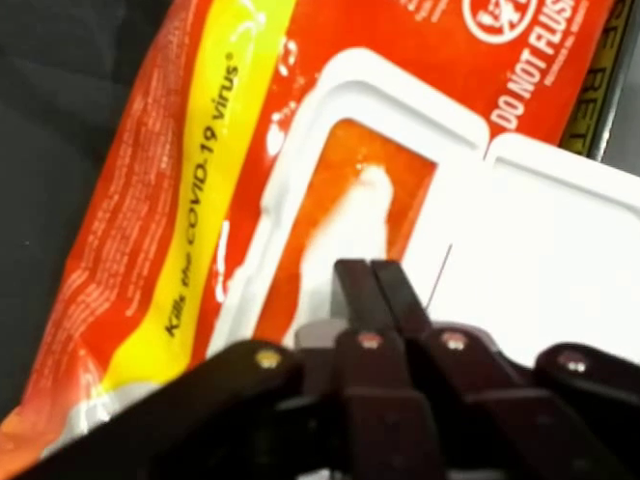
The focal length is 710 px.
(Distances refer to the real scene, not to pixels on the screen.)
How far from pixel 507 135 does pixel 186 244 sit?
9.7 cm

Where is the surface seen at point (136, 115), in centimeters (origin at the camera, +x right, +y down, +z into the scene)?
(-5.6, -3.8, 21.0)

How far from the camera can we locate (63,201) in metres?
0.231

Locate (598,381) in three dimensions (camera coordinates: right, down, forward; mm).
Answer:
(44, 23, 119)

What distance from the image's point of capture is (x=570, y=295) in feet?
0.707

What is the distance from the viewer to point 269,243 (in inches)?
7.17

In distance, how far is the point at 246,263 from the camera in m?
0.179

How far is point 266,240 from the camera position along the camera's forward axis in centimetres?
18.1

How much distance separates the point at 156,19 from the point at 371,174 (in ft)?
0.307

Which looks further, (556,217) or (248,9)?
(556,217)

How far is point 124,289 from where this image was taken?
0.667 ft

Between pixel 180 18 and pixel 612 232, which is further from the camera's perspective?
pixel 612 232

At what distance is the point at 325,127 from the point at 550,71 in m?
0.073

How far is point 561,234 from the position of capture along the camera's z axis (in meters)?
0.215

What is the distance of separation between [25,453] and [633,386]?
0.511ft

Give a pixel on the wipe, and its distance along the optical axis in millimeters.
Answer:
(346,223), 197 millimeters

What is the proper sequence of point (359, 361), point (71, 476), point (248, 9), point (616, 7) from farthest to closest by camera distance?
1. point (616, 7)
2. point (248, 9)
3. point (359, 361)
4. point (71, 476)

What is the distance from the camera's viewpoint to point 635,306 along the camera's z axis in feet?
0.711
